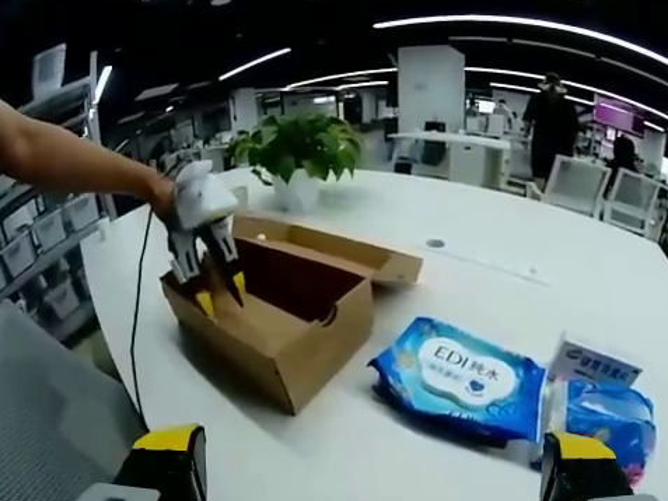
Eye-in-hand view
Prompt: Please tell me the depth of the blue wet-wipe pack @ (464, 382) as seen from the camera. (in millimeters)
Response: About 248 mm.

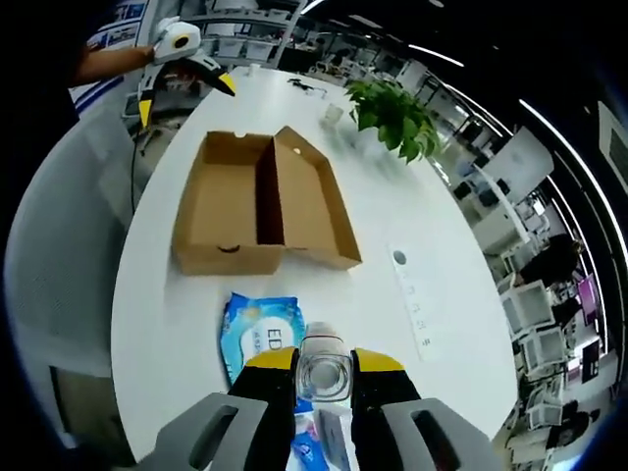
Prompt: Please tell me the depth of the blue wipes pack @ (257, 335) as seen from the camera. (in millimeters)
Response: About 249 mm.

